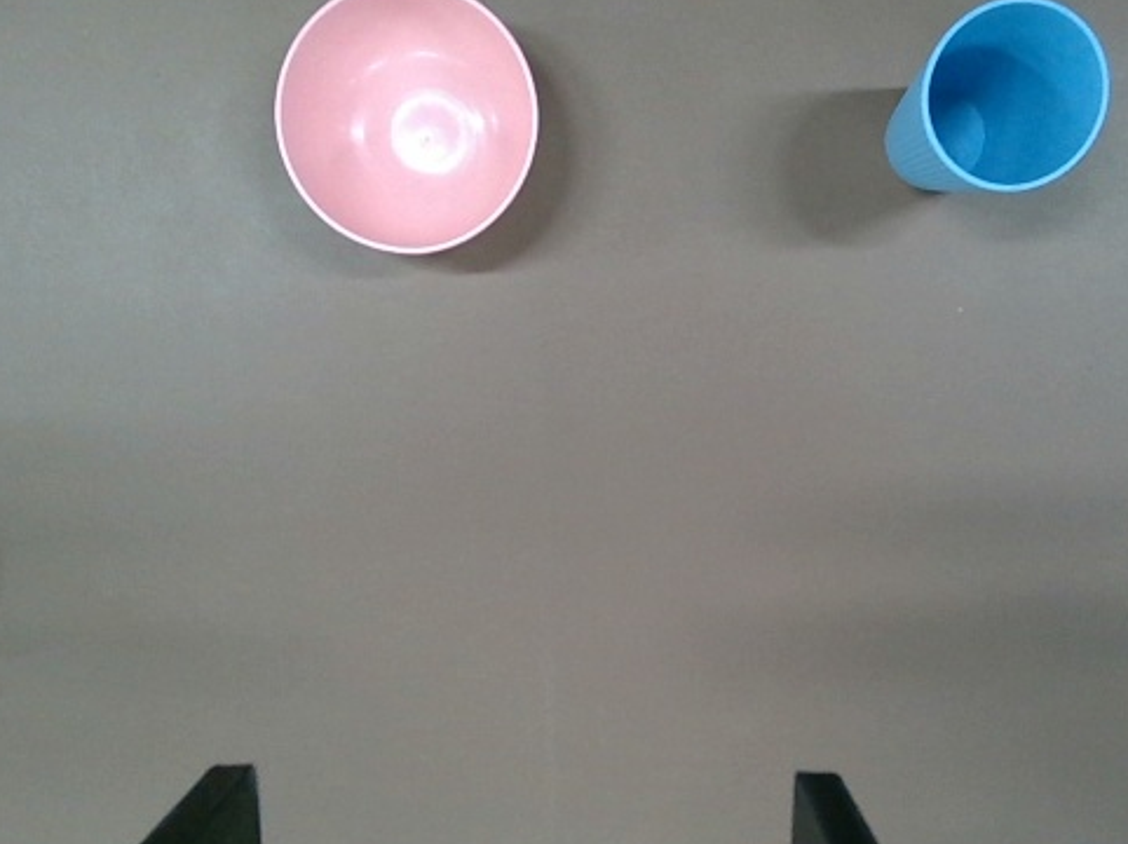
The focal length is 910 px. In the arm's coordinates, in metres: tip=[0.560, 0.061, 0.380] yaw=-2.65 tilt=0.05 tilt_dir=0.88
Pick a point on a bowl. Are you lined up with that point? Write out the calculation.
Bowl: at (404, 92)
Going straight down, the gripper lands at: (598, 475)
Gap right in the picture ≈ -0.103 m
Gap up in the picture ≈ 0.217 m
Picture right, in the arm's axes = (cos(yaw), sin(yaw)) = (cos(-2.65), sin(-2.65)) = (-0.882, -0.472)
Picture up, in the arm's axes = (-sin(yaw), cos(yaw)) = (0.472, -0.882)
Move = gap right × picture right + gap up × picture up = -0.103 × (-0.882, -0.472) + 0.217 × (0.472, -0.882) = (0.193, -0.143) m
Target = tip + move = (0.560, 0.061) + (0.193, -0.143) = (0.753, -0.082) m
Distance to move = √(0.193² + (-0.143)²) = 0.240 m
Lined up (within 0.02 m)? 0.240 ≥ 0.02, so no
